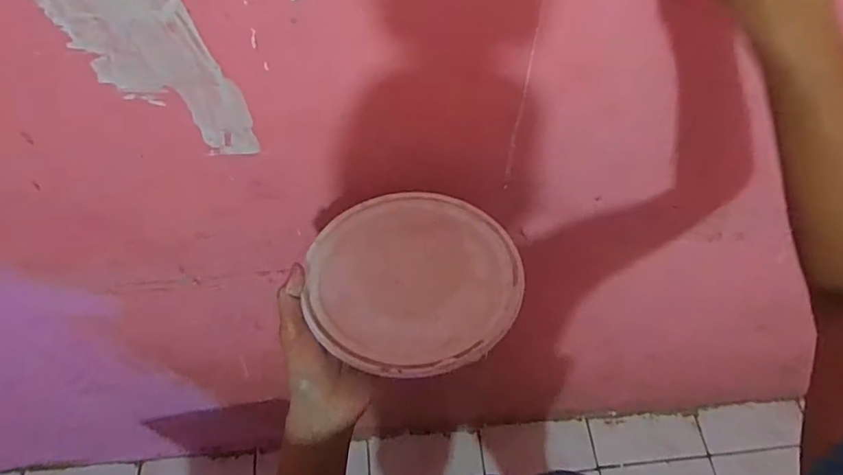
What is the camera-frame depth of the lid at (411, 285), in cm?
45.5
